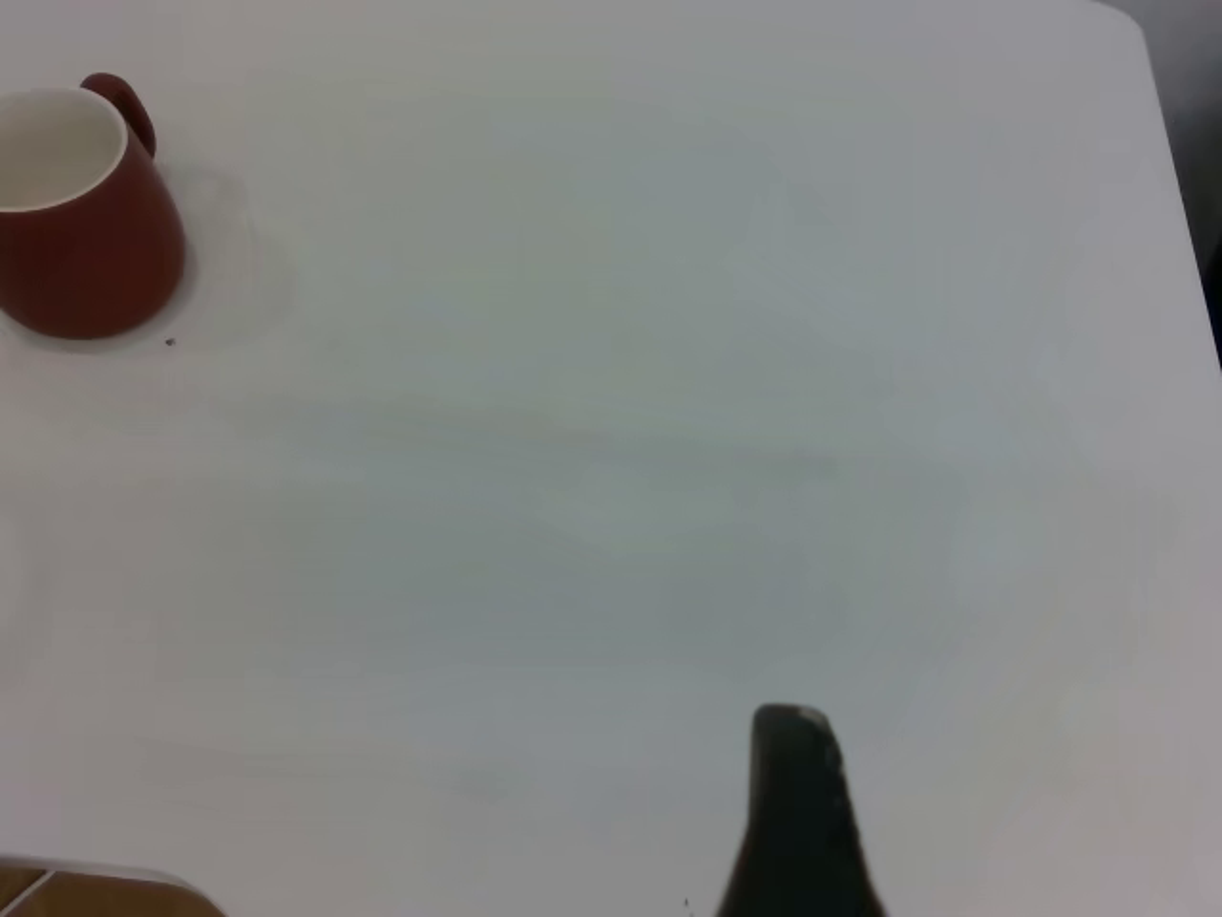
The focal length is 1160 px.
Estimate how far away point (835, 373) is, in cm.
56.8
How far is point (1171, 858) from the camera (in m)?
0.458
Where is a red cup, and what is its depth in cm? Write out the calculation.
Pixel: (90, 228)
Endpoints: (92, 75), (92, 337)
Size in pixels = 337 - 75 = 262 px
Physical size ~ 12.3 cm
Depth = focal length * physical size / size in pixels = 1160 * 12.3 / 262 = 54.5 cm
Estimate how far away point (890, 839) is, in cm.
45.8
